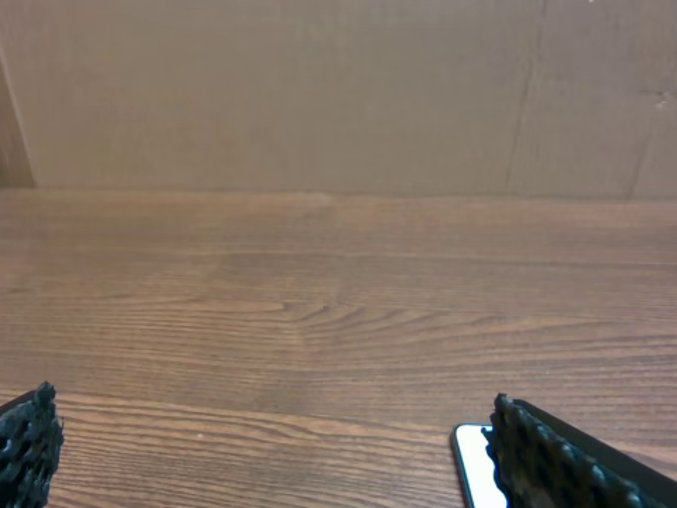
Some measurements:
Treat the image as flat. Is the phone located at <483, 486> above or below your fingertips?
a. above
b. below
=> b. below
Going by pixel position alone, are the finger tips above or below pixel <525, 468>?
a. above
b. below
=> a. above
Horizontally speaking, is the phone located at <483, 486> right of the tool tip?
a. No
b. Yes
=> b. Yes
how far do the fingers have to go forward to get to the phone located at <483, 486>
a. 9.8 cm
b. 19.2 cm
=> a. 9.8 cm
